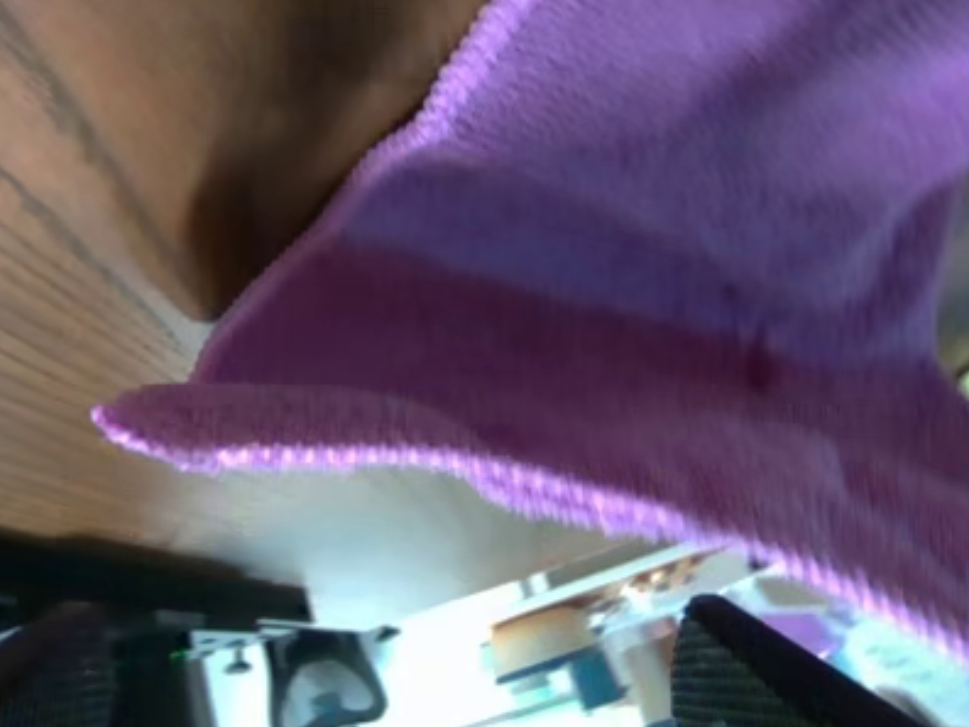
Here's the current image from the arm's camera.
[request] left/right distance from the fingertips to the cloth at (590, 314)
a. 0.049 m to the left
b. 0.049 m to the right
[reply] b
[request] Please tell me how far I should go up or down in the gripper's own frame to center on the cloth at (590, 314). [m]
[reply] 0.001 m up.
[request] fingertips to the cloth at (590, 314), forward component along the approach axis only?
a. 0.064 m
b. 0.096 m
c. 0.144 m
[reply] b
